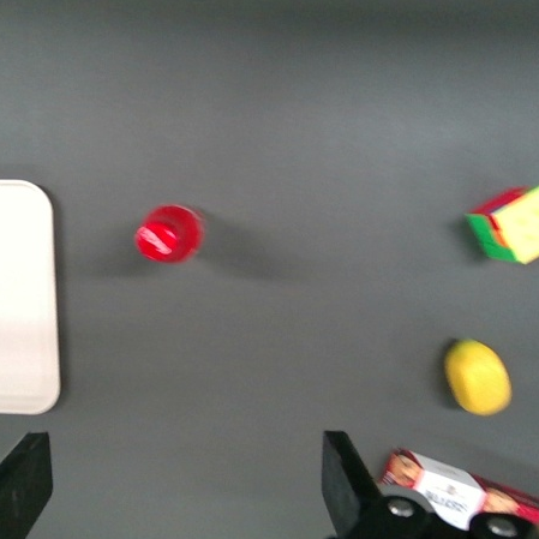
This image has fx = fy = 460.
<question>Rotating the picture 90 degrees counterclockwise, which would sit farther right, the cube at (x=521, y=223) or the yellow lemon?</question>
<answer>the yellow lemon</answer>
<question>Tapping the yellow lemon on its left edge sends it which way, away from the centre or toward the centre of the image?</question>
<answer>away from the centre</answer>
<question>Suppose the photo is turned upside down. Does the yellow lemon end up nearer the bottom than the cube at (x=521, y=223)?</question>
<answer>no</answer>
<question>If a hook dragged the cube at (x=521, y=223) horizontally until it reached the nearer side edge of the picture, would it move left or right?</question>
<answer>right</answer>
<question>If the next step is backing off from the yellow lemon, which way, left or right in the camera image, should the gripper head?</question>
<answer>left</answer>
